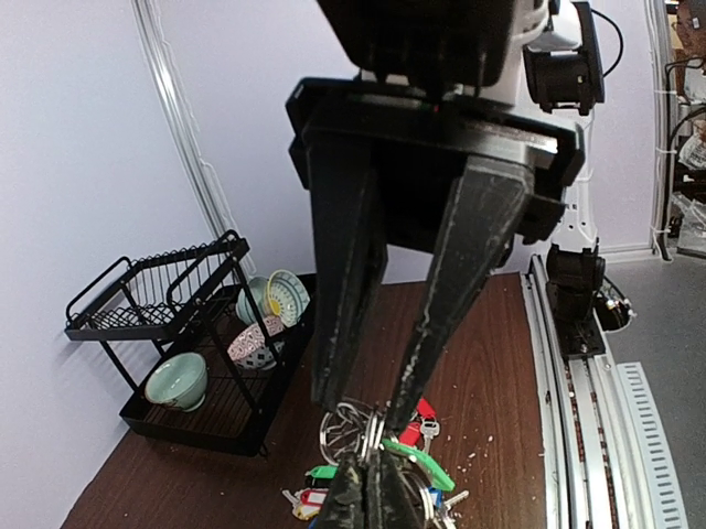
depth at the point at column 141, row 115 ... 67.4 centimeters
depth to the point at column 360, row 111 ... 10.6 centimeters
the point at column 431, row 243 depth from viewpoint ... 14.5 centimeters
